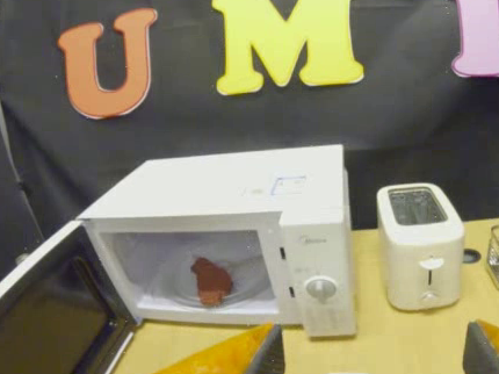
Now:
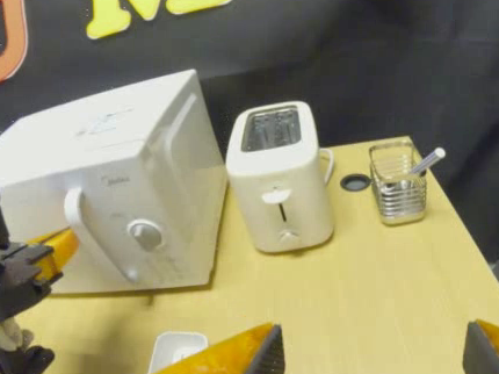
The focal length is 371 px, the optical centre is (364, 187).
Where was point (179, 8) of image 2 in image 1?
[312, 80]
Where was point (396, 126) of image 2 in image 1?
[491, 207]
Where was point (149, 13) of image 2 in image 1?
[282, 79]
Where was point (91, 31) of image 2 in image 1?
[221, 86]
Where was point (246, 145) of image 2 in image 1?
[399, 219]
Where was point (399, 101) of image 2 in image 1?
[497, 185]
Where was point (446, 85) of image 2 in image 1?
out of view
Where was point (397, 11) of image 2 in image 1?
out of view
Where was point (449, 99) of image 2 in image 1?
out of view
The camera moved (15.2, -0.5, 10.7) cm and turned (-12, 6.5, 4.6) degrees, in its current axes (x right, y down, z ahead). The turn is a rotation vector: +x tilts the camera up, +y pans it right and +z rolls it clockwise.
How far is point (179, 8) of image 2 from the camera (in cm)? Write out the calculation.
Same point in image 1: (312, 80)
Lens distortion: too large to triangulate
Depth by eye: about 64.5 cm
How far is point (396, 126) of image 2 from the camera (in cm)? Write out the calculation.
Same point in image 1: (491, 207)
Lens distortion: too large to triangulate
Depth by eye: about 87.7 cm
